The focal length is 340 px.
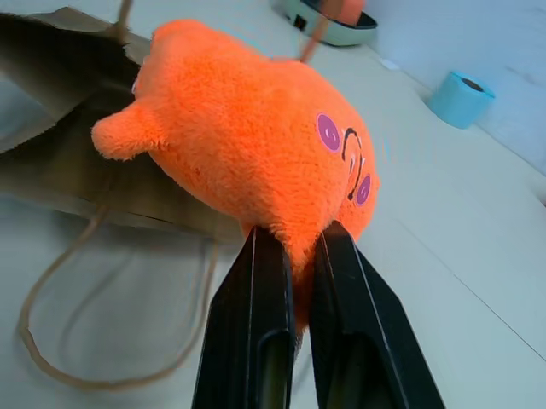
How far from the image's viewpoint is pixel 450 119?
59.3 cm

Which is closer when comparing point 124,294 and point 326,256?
point 326,256

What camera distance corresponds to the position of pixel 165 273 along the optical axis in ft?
0.73

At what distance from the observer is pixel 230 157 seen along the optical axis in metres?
0.09

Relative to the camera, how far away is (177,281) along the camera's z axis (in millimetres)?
222

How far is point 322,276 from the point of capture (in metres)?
0.07

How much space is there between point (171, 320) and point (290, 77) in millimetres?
165

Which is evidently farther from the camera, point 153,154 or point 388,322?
point 153,154

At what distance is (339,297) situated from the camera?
0.209 ft

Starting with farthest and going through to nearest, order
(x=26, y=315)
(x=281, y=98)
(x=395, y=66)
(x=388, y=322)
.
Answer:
(x=395, y=66) > (x=26, y=315) > (x=281, y=98) > (x=388, y=322)

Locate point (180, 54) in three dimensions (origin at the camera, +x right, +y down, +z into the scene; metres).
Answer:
(-0.026, -0.044, 0.099)

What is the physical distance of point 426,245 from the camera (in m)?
0.34

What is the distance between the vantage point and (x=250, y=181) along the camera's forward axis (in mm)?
83

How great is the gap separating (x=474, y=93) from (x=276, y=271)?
0.63 m

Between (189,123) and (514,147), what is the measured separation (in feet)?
2.34

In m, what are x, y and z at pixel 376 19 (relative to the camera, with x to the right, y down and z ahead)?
(0.231, -0.393, 0.706)

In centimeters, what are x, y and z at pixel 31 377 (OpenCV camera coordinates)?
(-11.4, 8.4, 16.0)

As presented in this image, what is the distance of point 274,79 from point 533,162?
699mm

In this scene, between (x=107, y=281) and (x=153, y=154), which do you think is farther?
(x=107, y=281)

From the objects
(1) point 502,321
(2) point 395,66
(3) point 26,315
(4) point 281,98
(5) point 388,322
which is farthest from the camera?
(2) point 395,66

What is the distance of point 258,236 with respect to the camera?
0.08 meters

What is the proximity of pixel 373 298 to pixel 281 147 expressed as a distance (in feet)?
0.14

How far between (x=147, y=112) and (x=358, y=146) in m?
0.07
